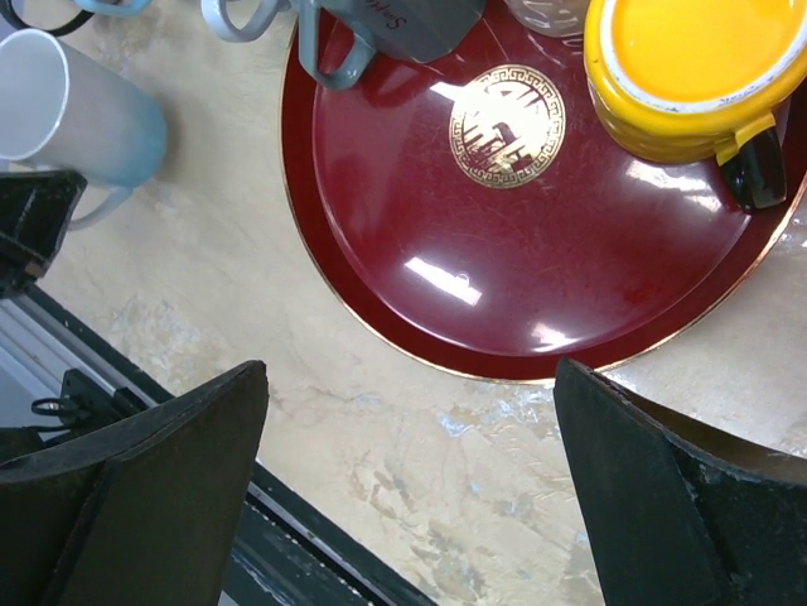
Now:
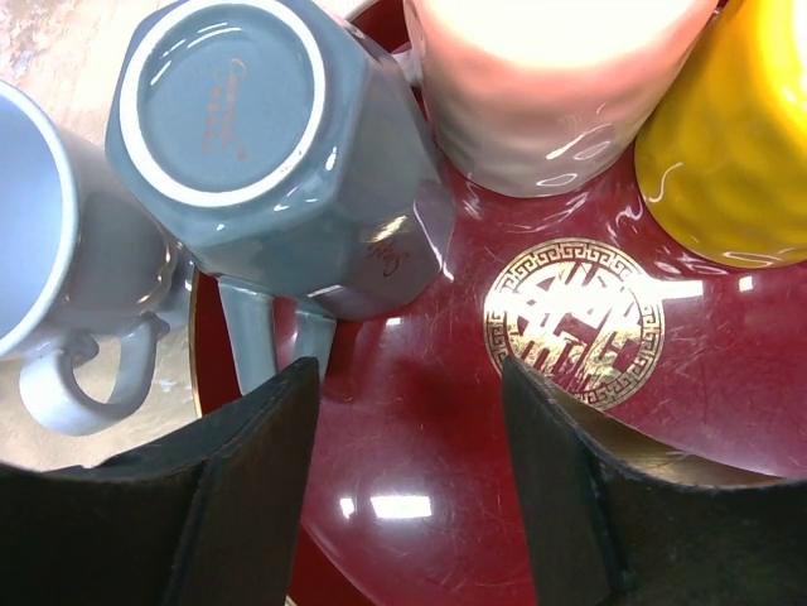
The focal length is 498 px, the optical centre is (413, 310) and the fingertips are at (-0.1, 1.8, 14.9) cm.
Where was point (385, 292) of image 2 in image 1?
[393, 42]
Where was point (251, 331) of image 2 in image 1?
[308, 26]
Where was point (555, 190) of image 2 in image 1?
[540, 29]
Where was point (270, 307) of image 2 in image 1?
[317, 12]
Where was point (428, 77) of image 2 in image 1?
out of view
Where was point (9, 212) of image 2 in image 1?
out of view
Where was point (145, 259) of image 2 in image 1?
out of view
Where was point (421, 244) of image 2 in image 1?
[417, 19]
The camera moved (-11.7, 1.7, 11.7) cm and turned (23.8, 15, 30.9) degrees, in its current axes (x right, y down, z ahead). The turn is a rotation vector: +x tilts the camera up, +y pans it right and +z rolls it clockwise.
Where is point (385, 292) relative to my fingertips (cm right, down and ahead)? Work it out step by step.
Match in image 1: (393, 42)
Lens distortion: small
Corrected for the turn = (393, 42) rotated by (-23.8, -15, -30.9) degrees = (193, 332)
Disparity in x = 193 − 385 = -192 px
Pixels from centre = 193 − 413 = -220 px
Depth = (focal length × move right − pixels from centre × move ahead) / disparity = (498 × (-11.7) − (-220) × 11.7) / (-192) = (-5826.6 − (-2574)) / (-192) = -3252.6 / (-192) = 16.9 cm
Right of the camera = (x − centre x) × depth / focal length = (385 − 413) × 16.9 / 498 = -1.0 cm
Down from the camera = (y − centre y) × depth / focal length = (292 − 310) × 16.9 / 498 = -0.6 cm
Offset = (right, down, depth) − fingertips = (-1.0, -0.6, 16.9) − (-0.1, 1.8, 14.9) = (-0.9, -2.4, 2.0) cm
Between the fingers? no
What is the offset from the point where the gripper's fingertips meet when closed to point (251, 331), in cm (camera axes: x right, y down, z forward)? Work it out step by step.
Match in image 1: (308, 26)
Lens distortion: small
Corrected for the turn = (308, 26) rotated by (-23.8, -15, -30.9) degrees = (102, 358)
Disparity in x = 102 − 251 = -149 px
Pixels from centre = 102 − 413 = -311 px
Depth = (focal length × move right − pixels from centre × move ahead) / disparity = (498 × (-11.7) − (-311) × 11.7) / (-149) = (-5826.6 − (-3638.7)) / (-149) = -2187.9 / (-149) = 14.7 cm
Right of the camera = (x − centre x) × depth / focal length = (251 − 413) × 14.7 / 498 = -4.8 cm
Down from the camera = (y − centre y) × depth / focal length = (331 − 310) × 14.7 / 498 = 0.6 cm
Offset = (right, down, depth) − fingertips = (-4.8, 0.6, 14.7) − (-0.1, 1.8, 14.9) = (-4.7, -1.2, -0.2) cm
Between the fingers? maybe
